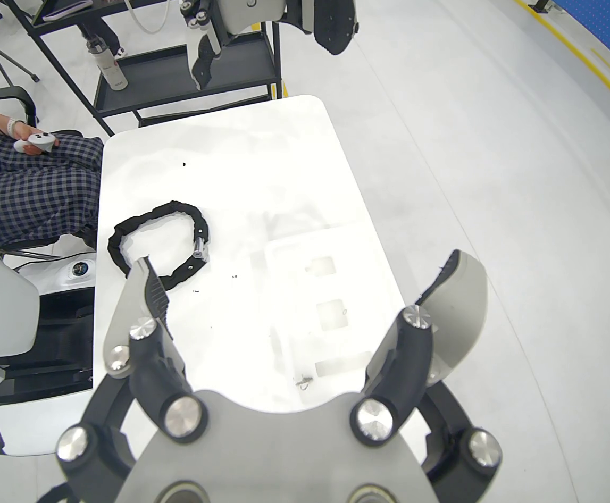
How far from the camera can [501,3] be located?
1829 millimetres

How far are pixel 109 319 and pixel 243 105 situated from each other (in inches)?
46.13

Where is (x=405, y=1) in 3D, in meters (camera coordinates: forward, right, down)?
(1.769, 0.772, -1.897)

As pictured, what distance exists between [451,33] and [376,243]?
207.9 centimetres

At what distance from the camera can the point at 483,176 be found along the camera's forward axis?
1266mm

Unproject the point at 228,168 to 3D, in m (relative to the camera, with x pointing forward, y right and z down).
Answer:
(0.590, -0.185, -0.200)

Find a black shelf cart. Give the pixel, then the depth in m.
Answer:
[169, 80], 0.982 m

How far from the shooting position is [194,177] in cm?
58.0

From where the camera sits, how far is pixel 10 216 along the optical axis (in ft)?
1.996

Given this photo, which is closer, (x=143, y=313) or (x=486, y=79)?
(x=143, y=313)

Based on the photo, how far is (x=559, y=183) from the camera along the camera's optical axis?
1.268 meters

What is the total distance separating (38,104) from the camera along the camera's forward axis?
1.418m

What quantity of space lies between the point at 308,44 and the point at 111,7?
126.8 centimetres

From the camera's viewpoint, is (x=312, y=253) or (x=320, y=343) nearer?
(x=320, y=343)

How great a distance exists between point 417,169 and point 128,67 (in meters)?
1.443

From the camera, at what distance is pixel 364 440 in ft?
0.181

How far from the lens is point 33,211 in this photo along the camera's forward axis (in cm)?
62.6

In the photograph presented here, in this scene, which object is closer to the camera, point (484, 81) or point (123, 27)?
point (484, 81)
